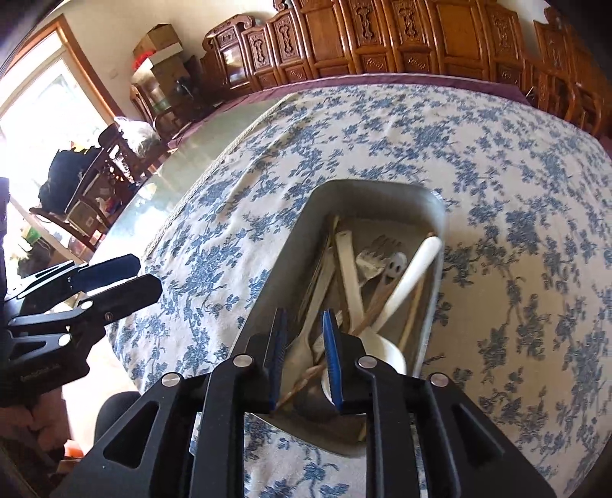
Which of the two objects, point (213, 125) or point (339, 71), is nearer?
point (213, 125)

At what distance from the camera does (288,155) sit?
37.6 cm

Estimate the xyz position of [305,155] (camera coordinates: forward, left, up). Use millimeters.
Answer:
(360, -1, 168)

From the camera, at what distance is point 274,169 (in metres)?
0.367

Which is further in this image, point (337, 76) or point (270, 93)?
point (270, 93)

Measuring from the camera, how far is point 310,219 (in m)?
0.217

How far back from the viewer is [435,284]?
13.7cm

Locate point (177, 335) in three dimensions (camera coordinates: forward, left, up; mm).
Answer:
(246, 154, -93)

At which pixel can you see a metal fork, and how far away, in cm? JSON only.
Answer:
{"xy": [376, 253], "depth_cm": 20.4}

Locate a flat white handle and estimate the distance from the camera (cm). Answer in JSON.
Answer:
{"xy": [350, 276], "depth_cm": 18.6}

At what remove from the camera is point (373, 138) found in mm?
333

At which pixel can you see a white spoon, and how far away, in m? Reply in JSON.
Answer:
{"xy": [405, 282], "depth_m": 0.162}

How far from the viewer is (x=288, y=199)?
307 mm

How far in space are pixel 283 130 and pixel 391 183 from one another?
0.353 m

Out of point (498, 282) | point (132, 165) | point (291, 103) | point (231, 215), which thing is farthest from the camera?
point (132, 165)

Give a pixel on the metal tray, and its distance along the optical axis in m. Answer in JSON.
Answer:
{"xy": [382, 192], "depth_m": 0.206}

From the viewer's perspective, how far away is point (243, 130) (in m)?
0.538

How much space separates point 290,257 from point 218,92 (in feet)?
6.211

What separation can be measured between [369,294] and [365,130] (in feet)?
0.981

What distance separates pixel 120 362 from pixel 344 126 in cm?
54.7

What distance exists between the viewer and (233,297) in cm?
24.8
